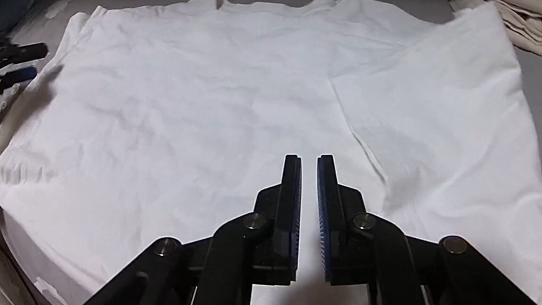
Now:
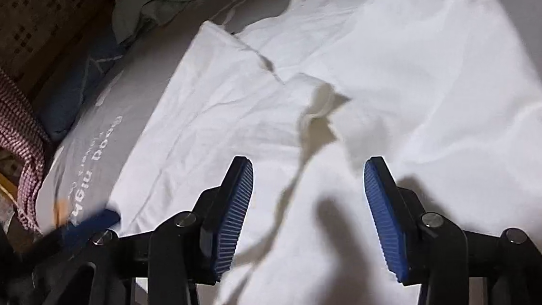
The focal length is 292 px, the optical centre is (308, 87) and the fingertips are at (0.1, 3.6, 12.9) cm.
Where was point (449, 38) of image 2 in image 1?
[482, 116]
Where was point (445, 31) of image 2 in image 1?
[481, 109]
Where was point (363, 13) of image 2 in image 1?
[407, 56]
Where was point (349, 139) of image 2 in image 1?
[393, 182]
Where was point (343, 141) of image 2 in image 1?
[387, 182]
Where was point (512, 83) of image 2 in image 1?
[525, 175]
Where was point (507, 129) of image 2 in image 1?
[512, 206]
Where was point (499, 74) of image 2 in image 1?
[516, 163]
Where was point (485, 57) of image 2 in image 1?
[507, 145]
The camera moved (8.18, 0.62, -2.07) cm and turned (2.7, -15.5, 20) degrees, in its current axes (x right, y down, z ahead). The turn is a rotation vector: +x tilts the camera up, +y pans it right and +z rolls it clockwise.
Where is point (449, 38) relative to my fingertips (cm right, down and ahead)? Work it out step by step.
Match in image 1: (482, 116)
Lens distortion: too large to triangulate
Depth ≈ 16.4 cm
Right of the camera ≈ 8.7 cm
Down from the camera ≈ -3.1 cm
Offset = (right, down, depth) − fingertips = (8.7, -3.1, 16.4) − (0.1, 3.6, 12.9) = (8.6, -6.7, 3.5) cm
Between the fingers? no
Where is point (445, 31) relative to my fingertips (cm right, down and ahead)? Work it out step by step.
Match in image 1: (481, 109)
Lens distortion: too large to triangulate
Depth ≈ 16.9 cm
Right of the camera ≈ 8.7 cm
Down from the camera ≈ -3.6 cm
Offset = (right, down, depth) − fingertips = (8.7, -3.6, 16.9) − (0.1, 3.6, 12.9) = (8.6, -7.2, 4.0) cm
Between the fingers? no
